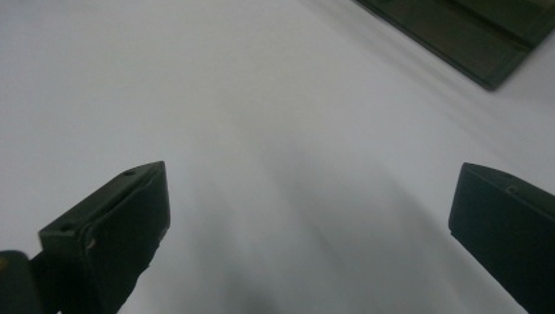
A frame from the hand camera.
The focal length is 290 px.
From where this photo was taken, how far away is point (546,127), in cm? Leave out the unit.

18.3

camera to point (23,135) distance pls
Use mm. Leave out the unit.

160

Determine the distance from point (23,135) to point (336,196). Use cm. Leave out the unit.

17.5

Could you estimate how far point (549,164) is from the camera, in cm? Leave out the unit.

16.8

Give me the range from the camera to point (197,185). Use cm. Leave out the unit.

15.0

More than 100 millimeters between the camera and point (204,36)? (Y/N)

Y

